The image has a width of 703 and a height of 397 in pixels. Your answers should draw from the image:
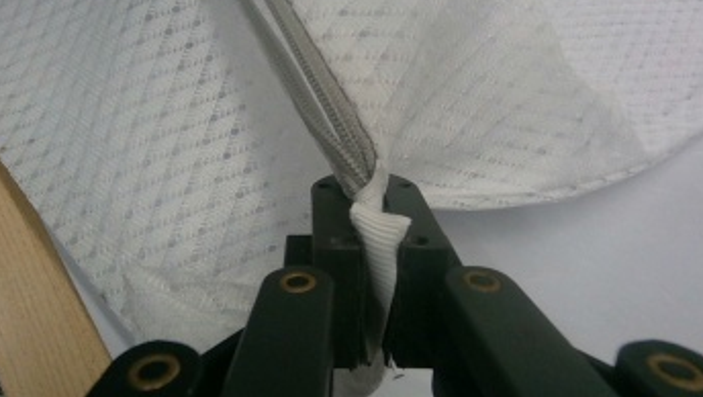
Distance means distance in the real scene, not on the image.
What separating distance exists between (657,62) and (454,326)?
178mm

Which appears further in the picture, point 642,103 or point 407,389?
point 642,103

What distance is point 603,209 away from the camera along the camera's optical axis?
0.526ft

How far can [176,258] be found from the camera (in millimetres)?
113

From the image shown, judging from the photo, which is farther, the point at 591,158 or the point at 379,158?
the point at 591,158

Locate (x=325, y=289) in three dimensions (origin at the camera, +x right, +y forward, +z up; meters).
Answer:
(-0.004, 0.067, -0.014)

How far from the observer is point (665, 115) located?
176 mm

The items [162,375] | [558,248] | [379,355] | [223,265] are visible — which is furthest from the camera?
[558,248]

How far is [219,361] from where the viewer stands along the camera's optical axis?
0.061 meters

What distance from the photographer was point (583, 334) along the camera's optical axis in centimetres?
14.5

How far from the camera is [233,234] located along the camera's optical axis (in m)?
0.119

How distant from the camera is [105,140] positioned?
128 mm

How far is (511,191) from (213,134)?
3.74 inches

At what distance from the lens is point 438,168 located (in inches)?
5.56

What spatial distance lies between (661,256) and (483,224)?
6.3cm

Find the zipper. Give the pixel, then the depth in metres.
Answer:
(319, 95), 0.093 metres

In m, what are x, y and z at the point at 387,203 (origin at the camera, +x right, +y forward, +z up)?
(0.007, 0.088, -0.001)

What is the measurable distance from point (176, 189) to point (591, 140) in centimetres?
13.9
